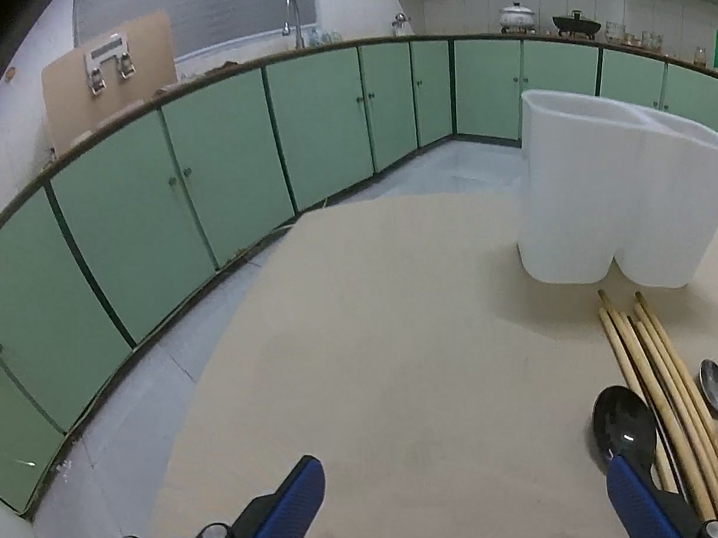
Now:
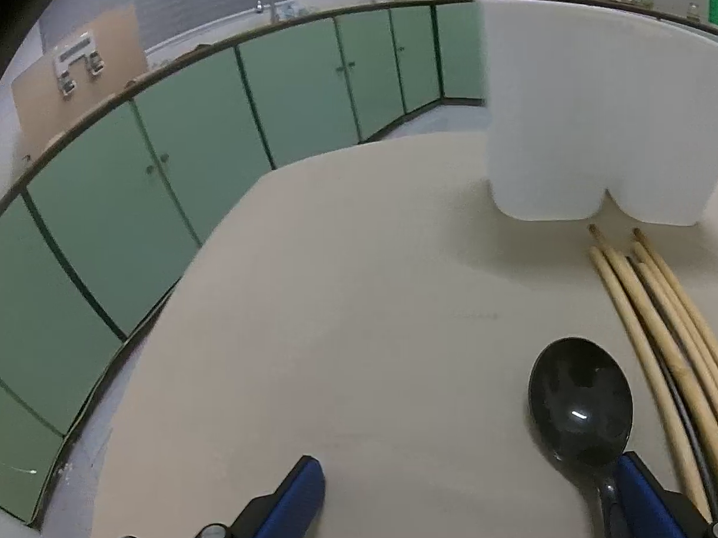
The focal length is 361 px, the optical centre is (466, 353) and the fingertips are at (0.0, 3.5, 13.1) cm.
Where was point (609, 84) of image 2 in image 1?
[622, 181]
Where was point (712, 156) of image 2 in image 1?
[702, 230]
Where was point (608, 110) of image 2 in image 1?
[620, 201]
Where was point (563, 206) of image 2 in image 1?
[579, 272]
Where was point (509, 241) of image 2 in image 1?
[534, 300]
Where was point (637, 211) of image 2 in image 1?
[637, 276]
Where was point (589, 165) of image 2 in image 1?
[602, 239]
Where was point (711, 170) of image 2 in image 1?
[700, 242]
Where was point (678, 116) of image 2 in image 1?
[675, 202]
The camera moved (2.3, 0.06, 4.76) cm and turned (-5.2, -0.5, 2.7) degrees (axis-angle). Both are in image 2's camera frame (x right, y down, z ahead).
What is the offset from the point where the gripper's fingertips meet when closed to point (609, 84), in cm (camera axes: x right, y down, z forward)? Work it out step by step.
Match in image 1: (622, 181)
Lens distortion: too large to triangulate
Depth by eye ≈ 11.5 cm
Right of the camera ≈ 6.2 cm
Down from the camera ≈ -11.7 cm
Offset = (right, down, depth) - fingertips = (6.2, -11.7, 11.5) - (0.0, 3.5, 13.1) = (6.2, -15.2, -1.6) cm
Would the fingertips close on that exact spot? no
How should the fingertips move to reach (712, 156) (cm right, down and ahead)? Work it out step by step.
Match in image 1: (702, 230)
Lens distortion: too large to triangulate
Depth by eye ≈ 14.2 cm
Right of the camera ≈ 13.6 cm
Down from the camera ≈ -10.9 cm
Offset = (right, down, depth) - fingertips = (13.6, -10.9, 14.2) - (0.0, 3.5, 13.1) = (13.6, -14.4, 1.1) cm
Would the fingertips close on that exact spot? no
